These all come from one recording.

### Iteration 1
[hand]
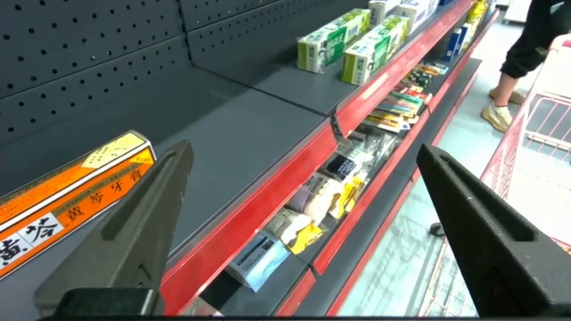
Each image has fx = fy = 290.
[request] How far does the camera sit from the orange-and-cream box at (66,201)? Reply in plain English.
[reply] The depth is 26.4 cm.
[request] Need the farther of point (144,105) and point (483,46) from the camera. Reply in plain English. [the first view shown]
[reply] That would be point (483,46).

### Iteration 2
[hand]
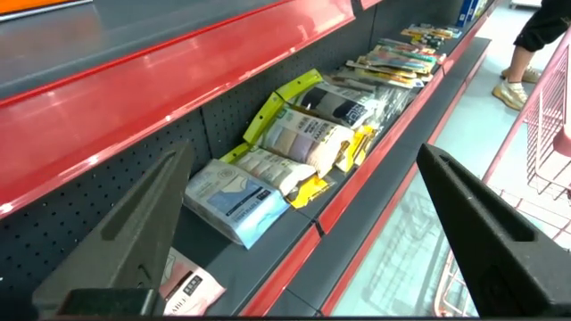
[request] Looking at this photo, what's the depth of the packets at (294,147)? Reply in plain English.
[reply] I'd say 68.0 cm.
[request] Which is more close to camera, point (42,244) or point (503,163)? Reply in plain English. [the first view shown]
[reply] Point (42,244) is the nearer one.
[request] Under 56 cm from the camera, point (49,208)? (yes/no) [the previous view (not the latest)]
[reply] Yes.
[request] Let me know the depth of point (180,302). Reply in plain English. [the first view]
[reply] Maybe 26.4 cm.
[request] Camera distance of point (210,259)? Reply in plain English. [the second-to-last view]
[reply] It's about 28.3 cm away.
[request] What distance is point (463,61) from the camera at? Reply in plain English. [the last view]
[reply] Its depth is about 190.6 cm.
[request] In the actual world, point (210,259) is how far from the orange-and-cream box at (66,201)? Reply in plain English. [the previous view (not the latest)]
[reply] Just about 13.9 cm.
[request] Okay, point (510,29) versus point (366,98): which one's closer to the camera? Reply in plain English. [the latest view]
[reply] Looks like point (366,98).
